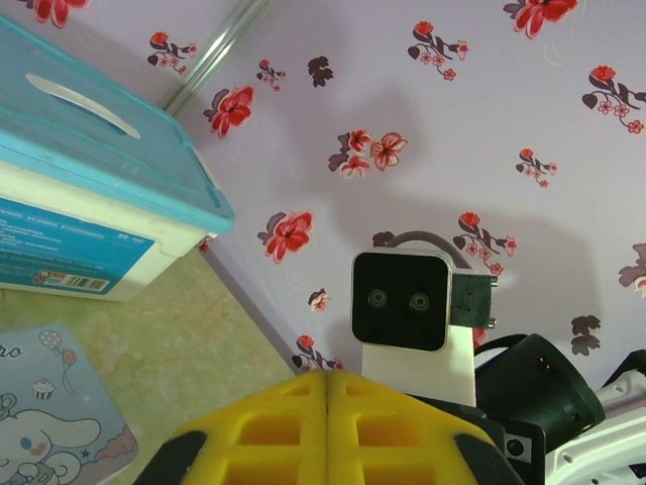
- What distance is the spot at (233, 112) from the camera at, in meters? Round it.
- Maybe 0.80 meters.
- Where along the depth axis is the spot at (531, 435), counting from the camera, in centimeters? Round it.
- Estimated at 19 centimeters.
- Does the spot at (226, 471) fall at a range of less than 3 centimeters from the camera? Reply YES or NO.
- NO.
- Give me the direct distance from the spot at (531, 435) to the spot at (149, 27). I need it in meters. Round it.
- That's roughly 0.77 meters.
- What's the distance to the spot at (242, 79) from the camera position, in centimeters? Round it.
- The spot at (242, 79) sits about 79 centimeters away.
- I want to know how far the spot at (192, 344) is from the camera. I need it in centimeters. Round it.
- 55 centimeters, roughly.
